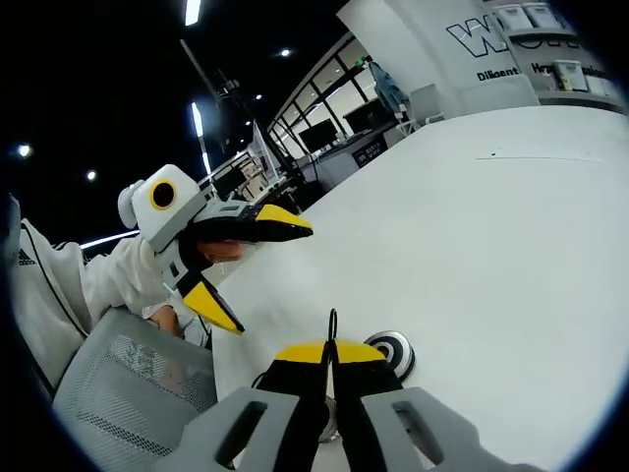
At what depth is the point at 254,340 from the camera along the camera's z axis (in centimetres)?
24.3

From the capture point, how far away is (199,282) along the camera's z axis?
140mm

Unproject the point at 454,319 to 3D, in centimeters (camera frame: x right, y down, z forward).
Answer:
(10.0, 6.0, 12.9)

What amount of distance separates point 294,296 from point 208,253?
0.131 m

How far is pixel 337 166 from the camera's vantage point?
7.464ft

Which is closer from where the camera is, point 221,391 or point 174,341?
point 221,391

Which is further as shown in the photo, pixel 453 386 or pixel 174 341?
pixel 174 341

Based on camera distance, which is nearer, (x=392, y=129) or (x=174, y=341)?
(x=174, y=341)

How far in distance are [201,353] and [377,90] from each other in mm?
2689

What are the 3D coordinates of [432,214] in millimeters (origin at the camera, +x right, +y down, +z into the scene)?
(147, -35, 252)

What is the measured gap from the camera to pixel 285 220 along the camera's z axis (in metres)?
0.162

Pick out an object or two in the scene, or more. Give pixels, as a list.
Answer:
- ring [333,323]

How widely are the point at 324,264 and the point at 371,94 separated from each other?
386.3 cm

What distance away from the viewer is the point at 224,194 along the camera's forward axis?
136.12 inches

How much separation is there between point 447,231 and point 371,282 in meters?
0.107

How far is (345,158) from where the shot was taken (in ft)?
6.865

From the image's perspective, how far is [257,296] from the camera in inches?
13.55

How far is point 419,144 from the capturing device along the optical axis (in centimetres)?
59.1
